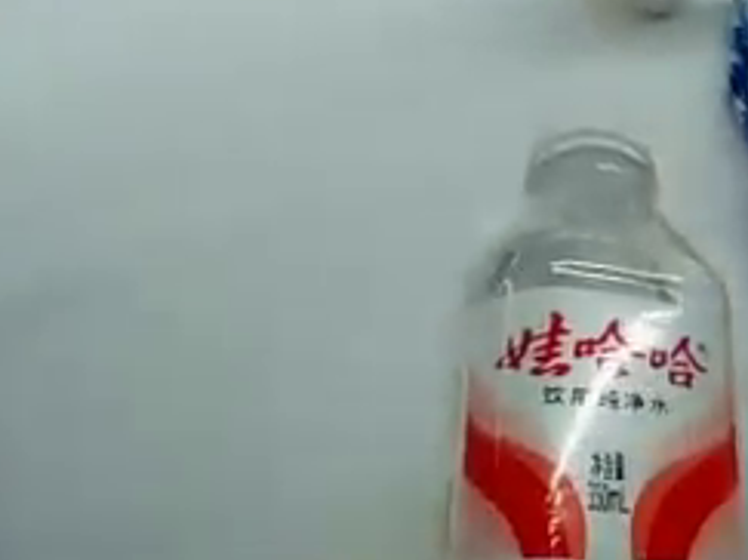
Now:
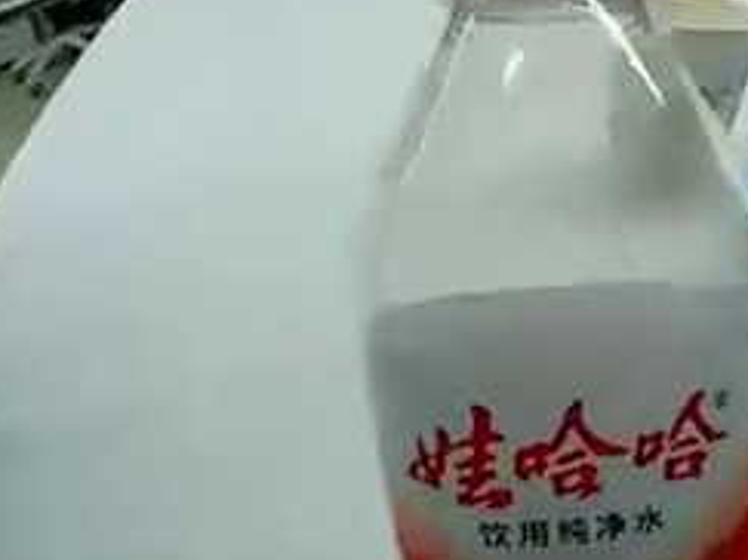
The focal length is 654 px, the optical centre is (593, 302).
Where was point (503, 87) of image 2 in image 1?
moved
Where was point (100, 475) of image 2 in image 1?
[60, 348]
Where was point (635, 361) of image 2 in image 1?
moved
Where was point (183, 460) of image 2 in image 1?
[150, 315]
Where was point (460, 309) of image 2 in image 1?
moved
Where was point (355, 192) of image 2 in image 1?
[315, 25]
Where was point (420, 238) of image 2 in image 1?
moved
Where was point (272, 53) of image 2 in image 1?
out of view
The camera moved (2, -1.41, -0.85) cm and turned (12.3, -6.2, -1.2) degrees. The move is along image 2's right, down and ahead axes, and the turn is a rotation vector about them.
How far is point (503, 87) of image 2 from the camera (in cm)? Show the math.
In image 1: it moved, so can't triangulate
Depth by eye ≈ 7.1 cm
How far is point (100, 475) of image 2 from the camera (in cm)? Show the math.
In image 1: (60, 348)
Lens distortion: too large to triangulate
Depth by eye ≈ 16.4 cm
